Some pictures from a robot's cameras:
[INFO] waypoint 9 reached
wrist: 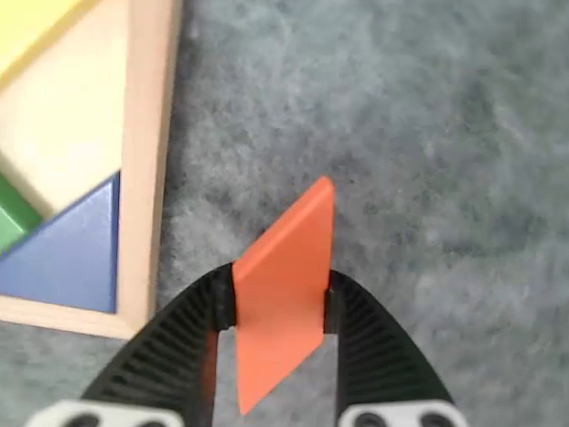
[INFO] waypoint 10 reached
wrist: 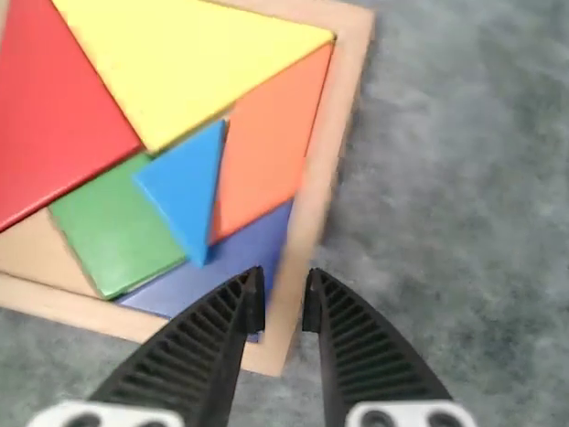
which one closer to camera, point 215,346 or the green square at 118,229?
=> point 215,346
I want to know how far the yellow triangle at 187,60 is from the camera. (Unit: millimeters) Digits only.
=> 132
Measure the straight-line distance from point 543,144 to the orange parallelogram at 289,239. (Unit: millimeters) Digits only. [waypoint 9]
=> 79
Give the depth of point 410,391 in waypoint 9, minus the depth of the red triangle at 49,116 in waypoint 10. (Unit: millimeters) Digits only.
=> -50
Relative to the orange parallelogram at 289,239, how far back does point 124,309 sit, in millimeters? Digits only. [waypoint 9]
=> 27
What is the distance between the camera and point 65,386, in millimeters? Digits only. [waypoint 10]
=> 149
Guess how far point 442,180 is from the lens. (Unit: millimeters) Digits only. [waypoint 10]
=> 144
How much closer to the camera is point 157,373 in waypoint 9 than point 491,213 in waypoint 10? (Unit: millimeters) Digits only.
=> 60
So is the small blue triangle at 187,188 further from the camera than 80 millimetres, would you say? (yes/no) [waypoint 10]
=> yes
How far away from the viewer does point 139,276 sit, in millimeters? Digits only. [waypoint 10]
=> 135
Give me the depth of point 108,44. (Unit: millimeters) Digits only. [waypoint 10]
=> 131
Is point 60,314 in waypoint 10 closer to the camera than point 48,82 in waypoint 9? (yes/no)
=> no
